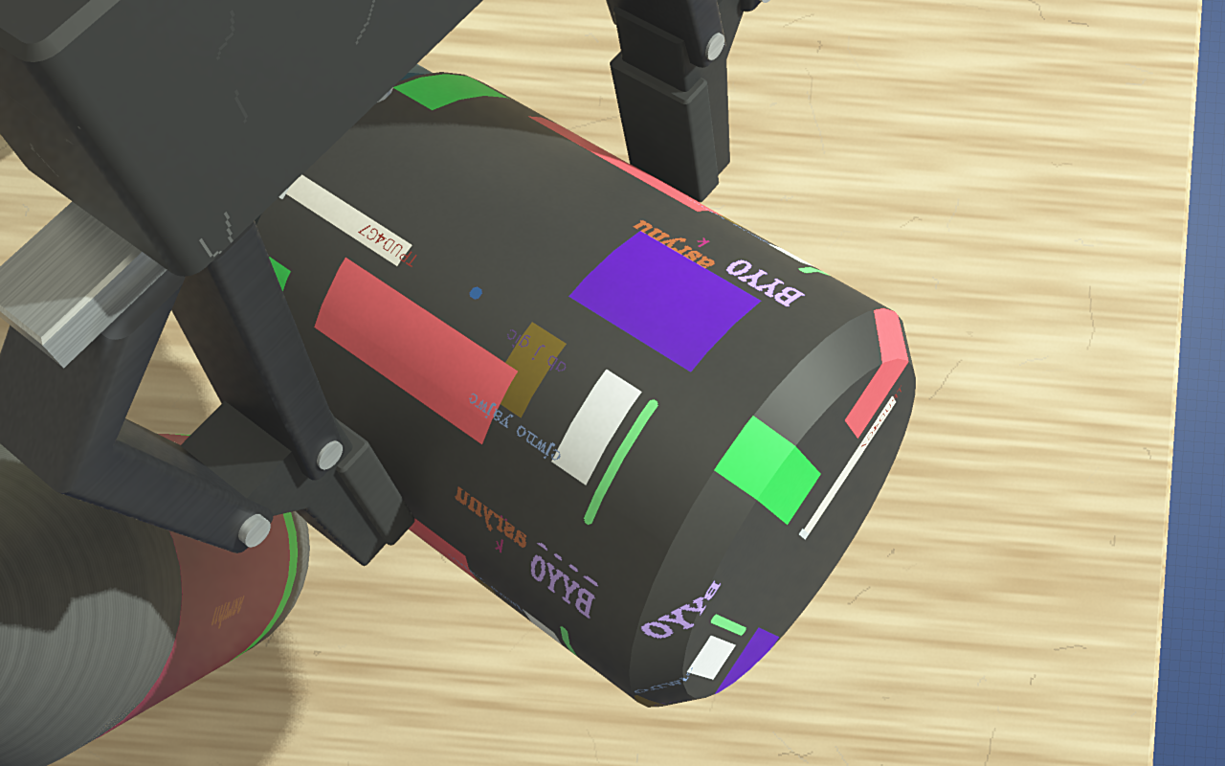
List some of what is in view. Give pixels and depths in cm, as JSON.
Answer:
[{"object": "jar", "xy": [590, 381], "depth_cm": 21.7}]

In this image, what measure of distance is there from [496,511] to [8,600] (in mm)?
75

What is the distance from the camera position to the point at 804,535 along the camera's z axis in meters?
0.24

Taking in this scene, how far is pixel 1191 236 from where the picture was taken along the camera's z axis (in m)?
1.21

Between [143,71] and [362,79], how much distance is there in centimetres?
3.1

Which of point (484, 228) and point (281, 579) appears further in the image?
point (281, 579)

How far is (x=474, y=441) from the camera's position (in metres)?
0.23

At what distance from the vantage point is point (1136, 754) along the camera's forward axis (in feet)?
1.22

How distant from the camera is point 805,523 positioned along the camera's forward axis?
0.781 feet

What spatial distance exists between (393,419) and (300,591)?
152mm

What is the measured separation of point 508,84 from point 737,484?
0.20 m

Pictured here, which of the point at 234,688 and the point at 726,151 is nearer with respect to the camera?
the point at 726,151

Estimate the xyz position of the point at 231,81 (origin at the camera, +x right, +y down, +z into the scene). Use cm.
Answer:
(-3.9, -3.1, 14.7)

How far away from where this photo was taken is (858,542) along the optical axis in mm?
373

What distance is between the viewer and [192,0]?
137mm

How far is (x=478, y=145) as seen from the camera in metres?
0.24

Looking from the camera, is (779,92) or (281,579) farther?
(779,92)

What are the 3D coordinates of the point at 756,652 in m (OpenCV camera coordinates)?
(0.026, 0.048, 0.256)
